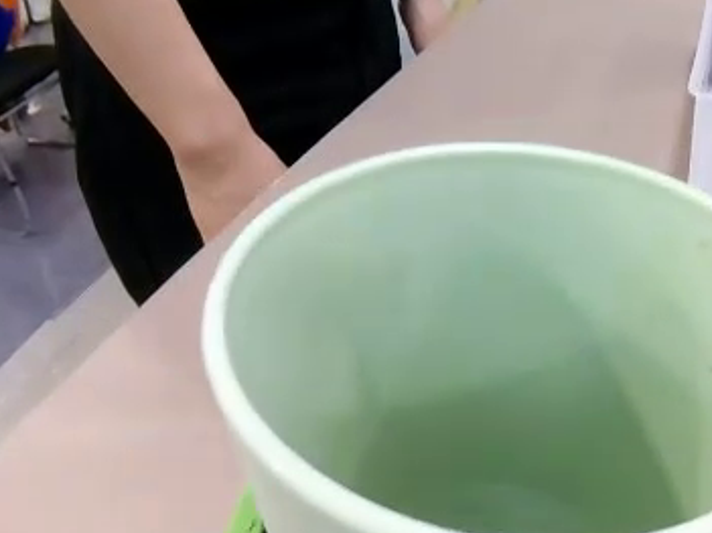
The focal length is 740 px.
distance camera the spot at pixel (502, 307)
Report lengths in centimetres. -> ~14.1 centimetres
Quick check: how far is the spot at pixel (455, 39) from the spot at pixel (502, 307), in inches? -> ~19.2 inches
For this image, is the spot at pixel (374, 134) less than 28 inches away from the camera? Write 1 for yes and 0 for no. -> 1
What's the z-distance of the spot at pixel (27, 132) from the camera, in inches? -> ~93.0 inches
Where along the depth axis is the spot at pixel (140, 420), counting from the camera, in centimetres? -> ~29.8 centimetres
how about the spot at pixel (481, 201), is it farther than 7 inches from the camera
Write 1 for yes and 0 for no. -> 0
